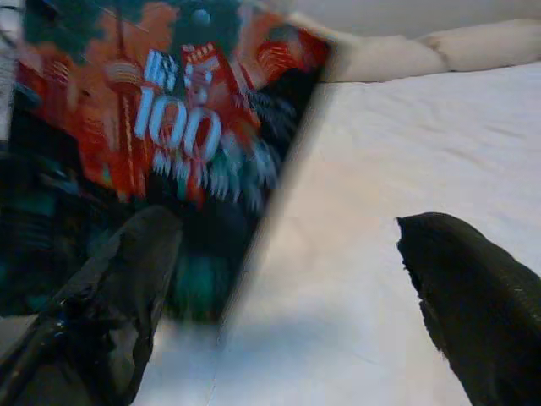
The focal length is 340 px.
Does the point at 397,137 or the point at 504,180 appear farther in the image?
the point at 397,137

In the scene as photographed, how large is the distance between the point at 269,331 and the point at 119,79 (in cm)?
24.4

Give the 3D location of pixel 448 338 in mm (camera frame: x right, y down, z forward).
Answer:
(42, 33, 81)

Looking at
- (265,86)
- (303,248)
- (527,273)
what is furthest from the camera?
(303,248)

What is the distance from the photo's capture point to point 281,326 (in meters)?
0.32

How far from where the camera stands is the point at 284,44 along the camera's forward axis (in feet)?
0.53

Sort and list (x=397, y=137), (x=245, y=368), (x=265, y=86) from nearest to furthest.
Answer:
(x=265, y=86)
(x=245, y=368)
(x=397, y=137)

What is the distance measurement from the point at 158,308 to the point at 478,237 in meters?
0.08

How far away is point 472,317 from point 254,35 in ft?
0.47

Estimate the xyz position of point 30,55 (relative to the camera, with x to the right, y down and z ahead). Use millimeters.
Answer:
(-116, -71, 168)

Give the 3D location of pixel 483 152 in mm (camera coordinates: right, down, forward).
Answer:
(342, -76, 547)

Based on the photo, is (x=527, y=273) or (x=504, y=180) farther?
(x=504, y=180)

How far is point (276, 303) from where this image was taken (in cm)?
34.2

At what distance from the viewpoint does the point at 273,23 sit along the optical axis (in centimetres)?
15.8

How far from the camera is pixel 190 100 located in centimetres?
17.2

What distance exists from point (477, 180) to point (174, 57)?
1.523 ft

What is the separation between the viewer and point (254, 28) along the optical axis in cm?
16.0

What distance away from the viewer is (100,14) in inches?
6.30

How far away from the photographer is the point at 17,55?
0.17 meters

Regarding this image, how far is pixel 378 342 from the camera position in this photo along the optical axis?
0.952 feet

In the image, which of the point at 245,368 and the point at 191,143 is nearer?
the point at 191,143

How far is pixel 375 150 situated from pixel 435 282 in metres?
0.56
